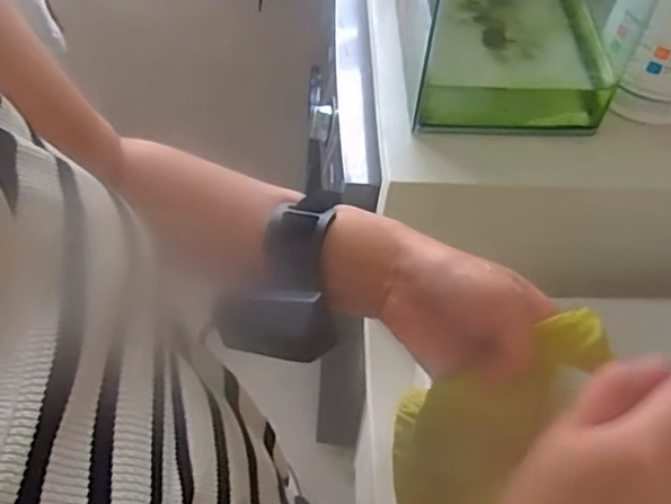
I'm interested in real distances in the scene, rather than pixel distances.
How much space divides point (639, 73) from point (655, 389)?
0.41 m

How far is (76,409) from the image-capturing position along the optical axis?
0.770 ft

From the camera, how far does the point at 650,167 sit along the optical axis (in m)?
0.62

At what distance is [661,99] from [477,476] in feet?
1.38

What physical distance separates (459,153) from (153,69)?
0.91 meters

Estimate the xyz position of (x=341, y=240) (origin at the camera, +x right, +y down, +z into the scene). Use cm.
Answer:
(0.3, -0.7, 37.2)

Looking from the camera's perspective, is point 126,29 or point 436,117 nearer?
point 436,117

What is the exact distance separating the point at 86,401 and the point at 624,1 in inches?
22.27

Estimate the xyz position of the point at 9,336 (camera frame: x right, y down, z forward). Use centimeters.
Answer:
(-11.1, 2.8, 22.7)

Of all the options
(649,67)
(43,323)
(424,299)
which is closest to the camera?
(43,323)

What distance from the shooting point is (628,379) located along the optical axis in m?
0.30

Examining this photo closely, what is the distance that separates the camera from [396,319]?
35.4 cm

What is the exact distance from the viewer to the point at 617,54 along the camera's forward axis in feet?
1.99

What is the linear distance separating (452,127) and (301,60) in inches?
29.86

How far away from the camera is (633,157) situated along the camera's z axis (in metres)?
0.62

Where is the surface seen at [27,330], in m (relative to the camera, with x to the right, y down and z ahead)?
(-0.107, 0.027, 0.231)

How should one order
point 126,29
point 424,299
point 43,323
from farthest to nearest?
1. point 126,29
2. point 424,299
3. point 43,323

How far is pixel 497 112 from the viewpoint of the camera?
601mm

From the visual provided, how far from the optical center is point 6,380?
223mm

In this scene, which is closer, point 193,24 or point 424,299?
point 424,299

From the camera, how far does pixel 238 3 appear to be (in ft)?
4.14

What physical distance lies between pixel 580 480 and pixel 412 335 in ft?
0.34
